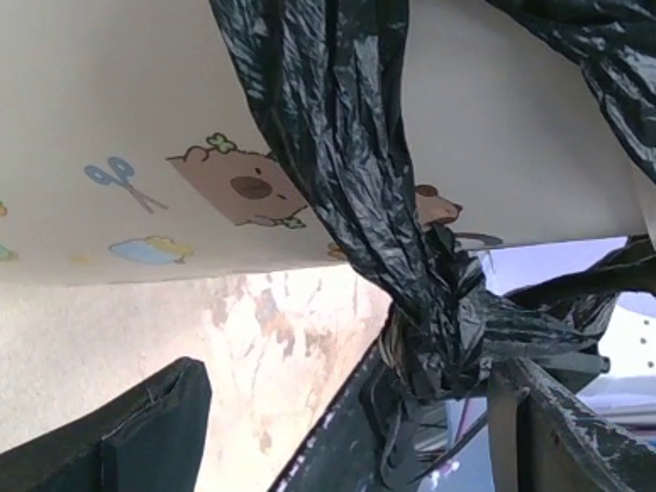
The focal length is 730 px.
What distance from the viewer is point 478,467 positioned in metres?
0.704

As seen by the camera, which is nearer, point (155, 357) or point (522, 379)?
point (522, 379)

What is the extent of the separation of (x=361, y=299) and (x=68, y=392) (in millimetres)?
287

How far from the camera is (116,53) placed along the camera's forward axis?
0.493 ft

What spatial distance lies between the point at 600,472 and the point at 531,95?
7.5cm

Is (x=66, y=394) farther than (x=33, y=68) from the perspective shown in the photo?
Yes

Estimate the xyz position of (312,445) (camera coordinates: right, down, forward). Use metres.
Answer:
(-0.008, 0.124, 0.456)

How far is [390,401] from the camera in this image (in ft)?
1.807

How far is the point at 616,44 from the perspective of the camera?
115 millimetres

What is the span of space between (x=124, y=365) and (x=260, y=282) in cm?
12.1

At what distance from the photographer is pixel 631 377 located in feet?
1.660

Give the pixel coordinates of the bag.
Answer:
[433, 329]

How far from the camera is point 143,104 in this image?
15.7 centimetres

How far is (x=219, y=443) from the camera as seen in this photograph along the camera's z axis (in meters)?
0.379

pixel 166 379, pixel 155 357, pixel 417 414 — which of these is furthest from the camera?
pixel 417 414

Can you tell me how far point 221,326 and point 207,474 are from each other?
0.075m

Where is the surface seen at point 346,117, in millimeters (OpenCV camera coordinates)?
(3, -22, 123)

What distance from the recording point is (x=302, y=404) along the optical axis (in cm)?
45.8
